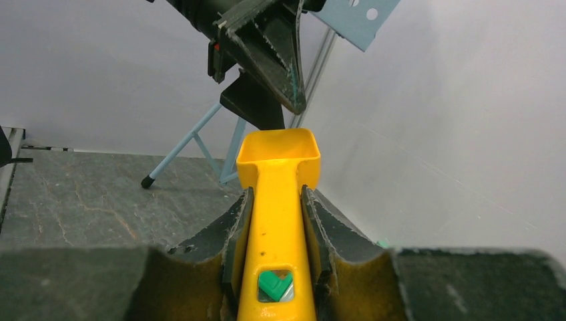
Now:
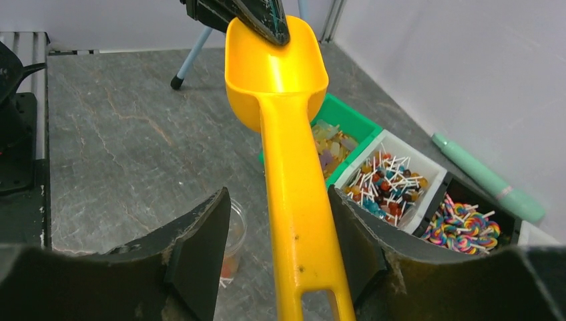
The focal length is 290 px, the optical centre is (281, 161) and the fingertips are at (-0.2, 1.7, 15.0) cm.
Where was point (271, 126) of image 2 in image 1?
[263, 177]
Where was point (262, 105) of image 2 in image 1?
[259, 168]
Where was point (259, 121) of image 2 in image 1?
[254, 179]
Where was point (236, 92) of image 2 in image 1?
[242, 165]
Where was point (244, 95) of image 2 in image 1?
[247, 165]
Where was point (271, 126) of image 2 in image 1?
[263, 176]
